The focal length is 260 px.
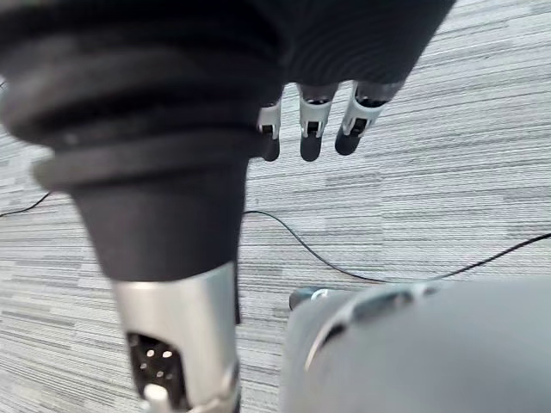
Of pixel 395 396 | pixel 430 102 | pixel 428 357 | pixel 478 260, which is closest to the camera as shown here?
pixel 428 357

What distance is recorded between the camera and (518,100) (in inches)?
22.40

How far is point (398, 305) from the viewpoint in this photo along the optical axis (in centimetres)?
16.7

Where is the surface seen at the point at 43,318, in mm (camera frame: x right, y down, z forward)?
(-742, 337, 848)

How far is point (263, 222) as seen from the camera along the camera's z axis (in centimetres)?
71.6

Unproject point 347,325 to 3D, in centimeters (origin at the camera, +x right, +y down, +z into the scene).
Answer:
(4.7, 6.5, 15.5)

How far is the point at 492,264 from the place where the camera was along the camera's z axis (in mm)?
516

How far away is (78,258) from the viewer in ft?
2.81

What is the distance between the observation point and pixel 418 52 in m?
0.08

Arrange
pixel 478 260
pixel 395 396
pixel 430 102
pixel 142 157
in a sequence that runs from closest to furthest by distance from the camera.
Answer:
pixel 142 157 < pixel 395 396 < pixel 478 260 < pixel 430 102

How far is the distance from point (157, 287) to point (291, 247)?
2.035 feet

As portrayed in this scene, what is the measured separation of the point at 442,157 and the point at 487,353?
0.56 m

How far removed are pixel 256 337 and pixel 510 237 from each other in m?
0.60

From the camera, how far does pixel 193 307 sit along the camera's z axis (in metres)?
0.07

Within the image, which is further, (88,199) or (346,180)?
(346,180)

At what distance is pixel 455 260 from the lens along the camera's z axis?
547 mm

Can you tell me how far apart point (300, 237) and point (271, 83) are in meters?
0.63

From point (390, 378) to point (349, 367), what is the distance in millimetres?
29

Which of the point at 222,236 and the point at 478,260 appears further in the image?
the point at 478,260

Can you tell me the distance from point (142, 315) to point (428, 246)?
639 millimetres

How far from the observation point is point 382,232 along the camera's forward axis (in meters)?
0.61

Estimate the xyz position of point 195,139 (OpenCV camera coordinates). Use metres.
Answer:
(-0.014, -0.015, 0.051)

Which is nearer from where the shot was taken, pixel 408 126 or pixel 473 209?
pixel 473 209
